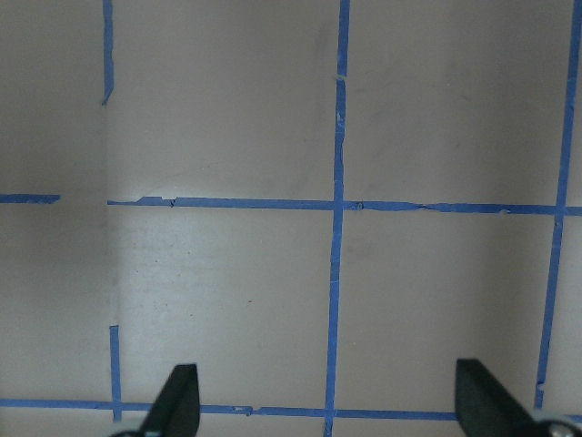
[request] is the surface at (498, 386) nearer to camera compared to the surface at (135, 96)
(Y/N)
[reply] Y
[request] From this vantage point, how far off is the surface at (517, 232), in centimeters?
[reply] 45.8 centimeters
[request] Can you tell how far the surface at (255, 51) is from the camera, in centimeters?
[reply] 43.7 centimeters
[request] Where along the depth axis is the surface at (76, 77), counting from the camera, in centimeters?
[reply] 44.4 centimeters
